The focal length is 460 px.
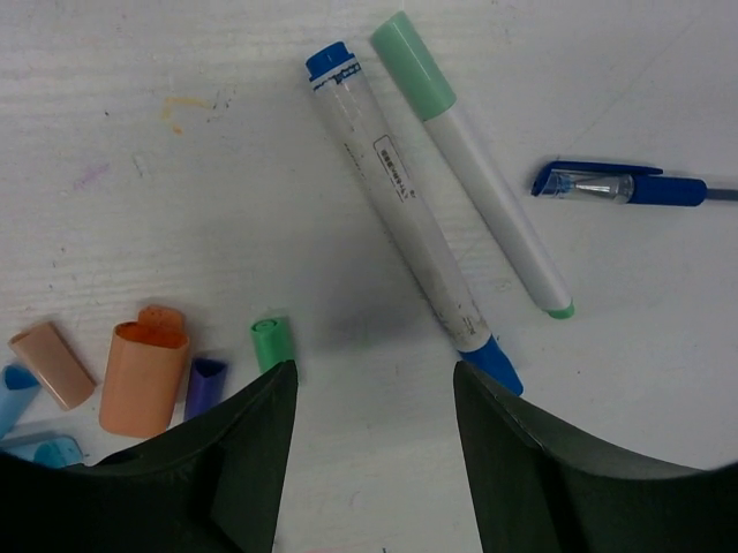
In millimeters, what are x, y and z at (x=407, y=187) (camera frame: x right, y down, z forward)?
(9, -30, 142)

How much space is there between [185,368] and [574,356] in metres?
0.157

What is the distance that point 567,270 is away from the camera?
17.8cm

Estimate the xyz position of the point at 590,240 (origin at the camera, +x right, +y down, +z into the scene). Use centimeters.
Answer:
(8.2, -1.7, 17.4)

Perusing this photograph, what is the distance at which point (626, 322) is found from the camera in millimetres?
192

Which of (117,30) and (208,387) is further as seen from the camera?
(208,387)

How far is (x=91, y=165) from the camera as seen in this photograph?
139 millimetres

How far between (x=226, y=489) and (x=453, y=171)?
0.118 metres

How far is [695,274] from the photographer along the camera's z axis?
18.8 cm

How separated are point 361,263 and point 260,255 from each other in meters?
0.036

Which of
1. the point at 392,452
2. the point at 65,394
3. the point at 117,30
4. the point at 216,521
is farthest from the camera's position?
the point at 392,452

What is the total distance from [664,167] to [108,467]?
19.1cm

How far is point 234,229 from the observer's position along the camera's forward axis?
153 mm

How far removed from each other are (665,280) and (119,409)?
0.705 feet

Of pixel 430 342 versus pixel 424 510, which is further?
pixel 424 510

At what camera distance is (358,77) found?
0.425 ft

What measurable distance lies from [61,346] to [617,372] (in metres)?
0.223

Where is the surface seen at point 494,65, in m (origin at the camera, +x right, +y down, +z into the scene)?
(0.037, -0.071, 0.145)

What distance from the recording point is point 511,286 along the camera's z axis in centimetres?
17.7

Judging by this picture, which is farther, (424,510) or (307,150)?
(424,510)

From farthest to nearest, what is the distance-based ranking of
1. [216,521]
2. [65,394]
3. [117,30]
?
1. [65,394]
2. [117,30]
3. [216,521]

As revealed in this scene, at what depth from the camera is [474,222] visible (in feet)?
0.540

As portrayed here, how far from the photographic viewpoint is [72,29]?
125 mm
